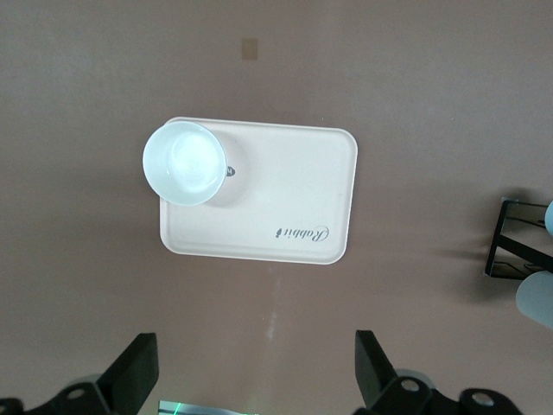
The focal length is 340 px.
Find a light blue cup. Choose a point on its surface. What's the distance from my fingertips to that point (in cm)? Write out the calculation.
Where the fingertips would meet: pixel (258, 337), depth ≈ 16.4 cm
Light blue cup: pixel (183, 157), depth ≈ 51.4 cm
Ahead = object depth − fingertip depth = 51.4 − 16.4 = 35.0 cm
Right of the fingertips ≈ -13.7 cm
Down from the fingertips ≈ -14.4 cm
Total distance = √(ahead² + right² + down²) = √(35.0² + (-13.7)² + (-14.4)²) = 40.2 cm
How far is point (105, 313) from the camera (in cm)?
59.4
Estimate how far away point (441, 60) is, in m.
0.49
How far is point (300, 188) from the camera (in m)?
0.54
